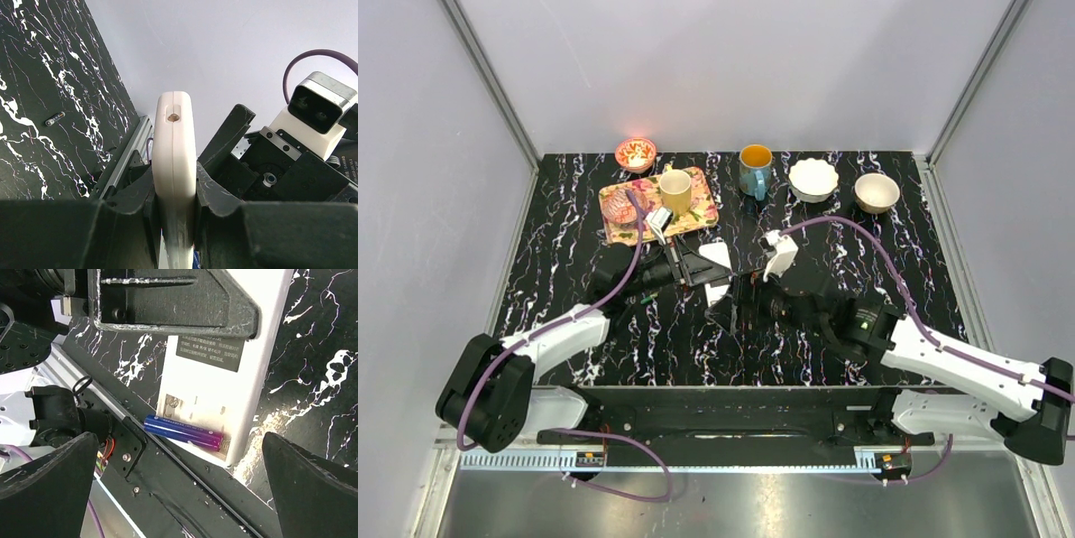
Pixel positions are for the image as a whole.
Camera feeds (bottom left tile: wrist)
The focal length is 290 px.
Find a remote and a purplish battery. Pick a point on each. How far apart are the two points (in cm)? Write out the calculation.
Remote: at (200, 397), depth ≈ 14.6 cm
Purplish battery: at (182, 431), depth ≈ 15.0 cm
Difference across the image ≈ 2.0 cm
Depth difference = 15.0 − 14.6 = 0.4 cm
Distance = √(difference across the image² + depth difference²) = √(2.0² + 0.4²) = 2.0 cm
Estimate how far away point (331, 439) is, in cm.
32.2
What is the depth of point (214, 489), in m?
0.398
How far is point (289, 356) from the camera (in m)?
0.362
